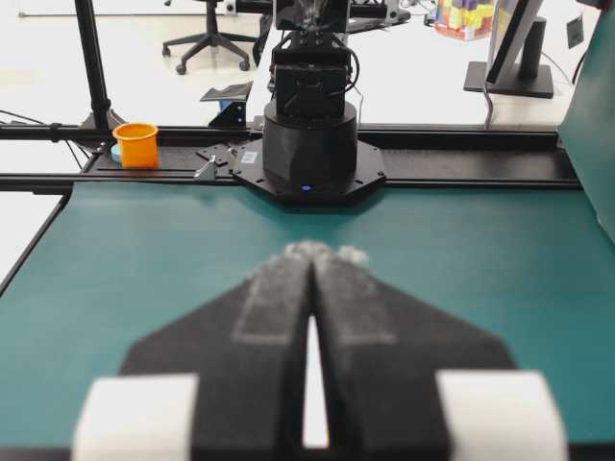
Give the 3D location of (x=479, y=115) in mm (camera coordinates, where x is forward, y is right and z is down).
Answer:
(1085, 305, -215)

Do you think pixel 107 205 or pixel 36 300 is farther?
pixel 107 205

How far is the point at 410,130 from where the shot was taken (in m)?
0.966

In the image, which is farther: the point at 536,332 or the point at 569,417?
the point at 536,332

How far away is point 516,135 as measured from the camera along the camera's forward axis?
3.125 ft

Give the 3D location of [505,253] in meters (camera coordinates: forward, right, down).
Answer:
(0.696, 0.226, 0.015)

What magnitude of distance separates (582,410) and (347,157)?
429 millimetres

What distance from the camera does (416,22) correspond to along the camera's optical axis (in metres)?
1.729

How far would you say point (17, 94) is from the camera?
282.9 cm

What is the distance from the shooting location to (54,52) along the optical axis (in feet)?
11.288

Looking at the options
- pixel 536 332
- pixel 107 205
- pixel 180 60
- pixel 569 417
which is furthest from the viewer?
pixel 180 60

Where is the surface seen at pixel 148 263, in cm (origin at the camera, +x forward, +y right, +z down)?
(66.3, -16.5, 2.6)

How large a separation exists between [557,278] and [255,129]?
52.4 cm

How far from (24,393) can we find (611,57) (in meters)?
0.706

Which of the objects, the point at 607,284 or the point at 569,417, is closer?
the point at 569,417

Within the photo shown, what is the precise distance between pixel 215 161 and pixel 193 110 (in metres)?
2.069

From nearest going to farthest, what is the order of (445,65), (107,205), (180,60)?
(107,205) < (445,65) < (180,60)

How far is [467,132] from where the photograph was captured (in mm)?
958

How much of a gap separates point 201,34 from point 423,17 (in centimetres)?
246.0

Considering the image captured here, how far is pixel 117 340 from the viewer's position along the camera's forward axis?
21.91 inches

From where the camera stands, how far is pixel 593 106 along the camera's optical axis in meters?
0.775

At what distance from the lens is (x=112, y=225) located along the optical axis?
0.729 m

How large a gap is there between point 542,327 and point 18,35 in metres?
3.950
